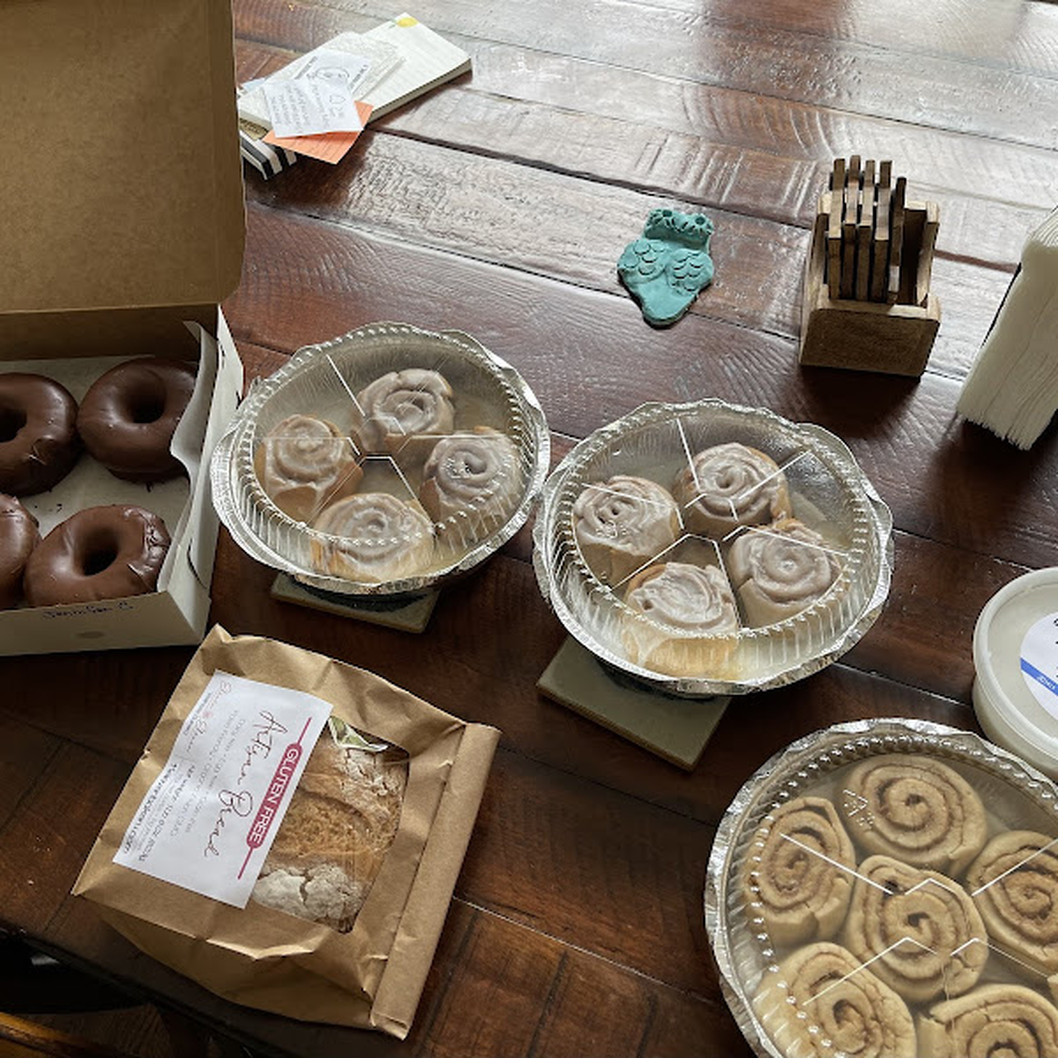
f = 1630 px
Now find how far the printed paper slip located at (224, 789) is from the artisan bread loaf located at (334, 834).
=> Estimated: 0.067 metres.
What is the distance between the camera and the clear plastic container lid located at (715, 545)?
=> I'd say 1.008 metres.
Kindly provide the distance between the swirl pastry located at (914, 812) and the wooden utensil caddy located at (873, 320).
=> It comes to 0.365 metres.
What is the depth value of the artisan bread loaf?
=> 0.903 metres.
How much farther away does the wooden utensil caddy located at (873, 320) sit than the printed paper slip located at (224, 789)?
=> Roughly 0.196 metres.
